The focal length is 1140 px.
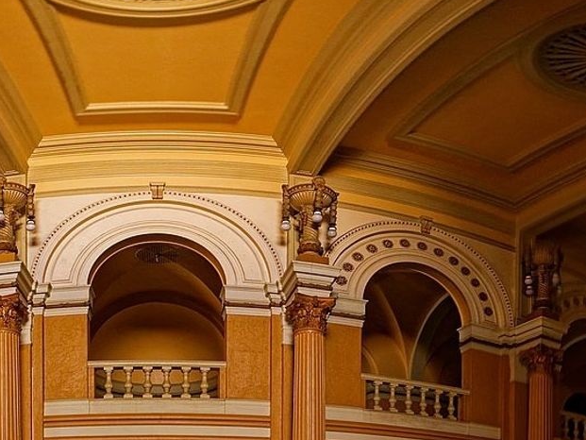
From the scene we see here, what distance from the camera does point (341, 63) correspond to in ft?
35.4

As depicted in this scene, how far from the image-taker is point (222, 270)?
1256cm

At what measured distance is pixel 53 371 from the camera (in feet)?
40.0

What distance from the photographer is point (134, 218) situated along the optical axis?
494 inches

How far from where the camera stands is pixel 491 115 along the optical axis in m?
12.6

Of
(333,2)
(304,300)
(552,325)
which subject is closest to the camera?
(333,2)

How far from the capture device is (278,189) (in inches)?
503

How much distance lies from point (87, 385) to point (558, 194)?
625cm

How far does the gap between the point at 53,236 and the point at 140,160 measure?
1.28m

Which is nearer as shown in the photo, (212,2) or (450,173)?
(212,2)

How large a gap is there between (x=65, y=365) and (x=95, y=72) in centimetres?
328

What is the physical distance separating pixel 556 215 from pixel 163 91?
5.52m

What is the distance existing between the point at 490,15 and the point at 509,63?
1.68 meters

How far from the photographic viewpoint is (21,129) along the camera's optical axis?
38.8 ft

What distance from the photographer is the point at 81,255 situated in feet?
40.7

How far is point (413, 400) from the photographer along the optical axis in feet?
45.3

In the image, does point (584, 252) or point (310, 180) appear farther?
point (584, 252)

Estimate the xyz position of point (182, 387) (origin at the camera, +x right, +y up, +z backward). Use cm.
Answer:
(-123, -185, -1246)

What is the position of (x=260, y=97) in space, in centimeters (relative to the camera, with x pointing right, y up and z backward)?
(-35, 125, -1178)

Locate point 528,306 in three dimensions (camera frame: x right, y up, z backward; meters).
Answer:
(2.94, -1.10, -14.83)

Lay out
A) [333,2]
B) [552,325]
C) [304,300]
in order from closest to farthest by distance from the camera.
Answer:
[333,2]
[304,300]
[552,325]

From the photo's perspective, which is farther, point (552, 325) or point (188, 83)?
point (552, 325)

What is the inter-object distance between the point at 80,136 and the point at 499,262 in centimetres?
566
